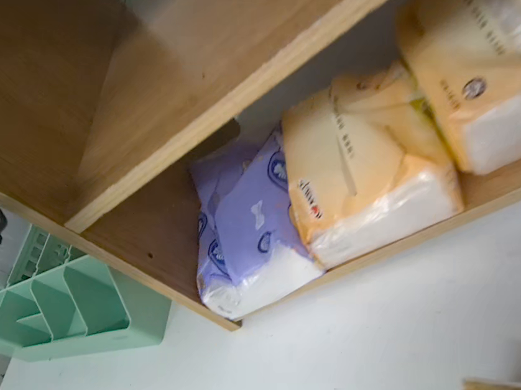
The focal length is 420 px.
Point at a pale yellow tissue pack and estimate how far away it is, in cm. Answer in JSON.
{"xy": [371, 174], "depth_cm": 24.3}
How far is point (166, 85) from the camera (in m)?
0.243
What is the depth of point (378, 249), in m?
0.274
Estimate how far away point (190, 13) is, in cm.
27.3
